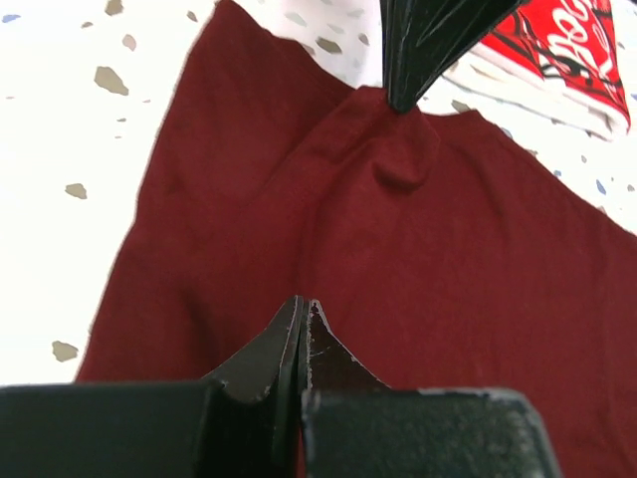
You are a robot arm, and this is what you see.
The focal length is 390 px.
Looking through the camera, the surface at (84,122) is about 21.7 centimetres away.
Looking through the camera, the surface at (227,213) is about 22.1 centimetres away.
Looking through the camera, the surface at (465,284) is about 26.0 centimetres away.
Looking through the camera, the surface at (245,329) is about 20.4 centimetres away.
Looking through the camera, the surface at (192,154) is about 22.4 centimetres away.
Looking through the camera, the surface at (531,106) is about 34.4 centimetres away.
